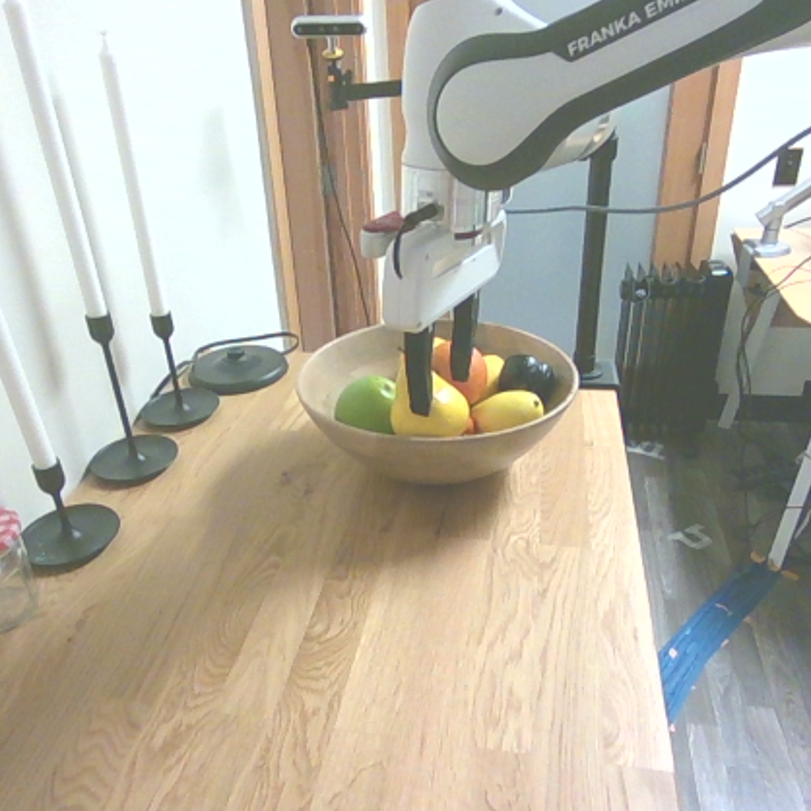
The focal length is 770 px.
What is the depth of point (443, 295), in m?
0.671
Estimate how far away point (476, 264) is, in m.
0.724
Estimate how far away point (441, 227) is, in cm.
65.1
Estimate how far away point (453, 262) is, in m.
0.680
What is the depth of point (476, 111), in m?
0.499
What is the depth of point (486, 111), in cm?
49.6
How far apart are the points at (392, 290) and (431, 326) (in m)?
0.066
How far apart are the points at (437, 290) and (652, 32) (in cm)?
26.2
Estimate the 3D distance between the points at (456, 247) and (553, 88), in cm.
21.2
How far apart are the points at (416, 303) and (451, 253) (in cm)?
7.5
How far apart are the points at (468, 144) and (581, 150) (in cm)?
11.2
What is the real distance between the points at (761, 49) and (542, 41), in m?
0.125
